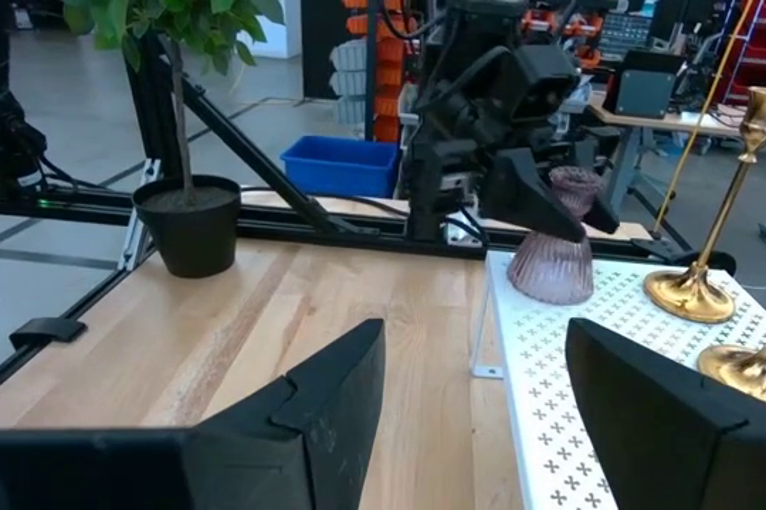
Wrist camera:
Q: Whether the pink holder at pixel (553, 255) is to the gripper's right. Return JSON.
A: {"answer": true}
